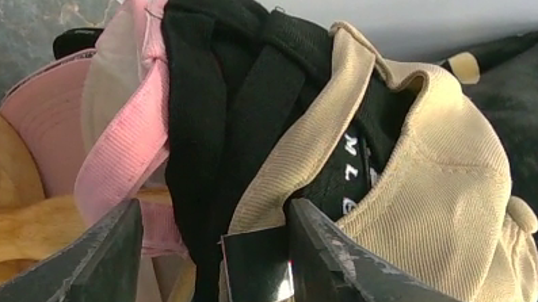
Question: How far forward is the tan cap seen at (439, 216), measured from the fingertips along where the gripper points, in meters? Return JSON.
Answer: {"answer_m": 0.006}

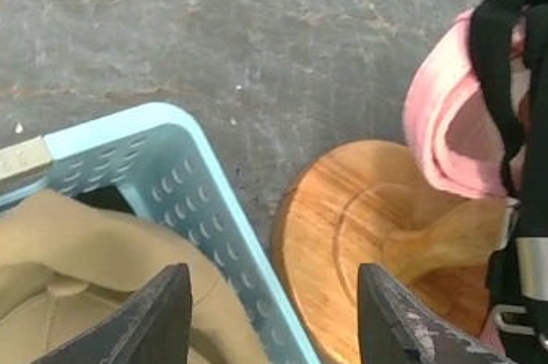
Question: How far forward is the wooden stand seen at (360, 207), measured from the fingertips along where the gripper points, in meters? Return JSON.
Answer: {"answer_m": 0.159}

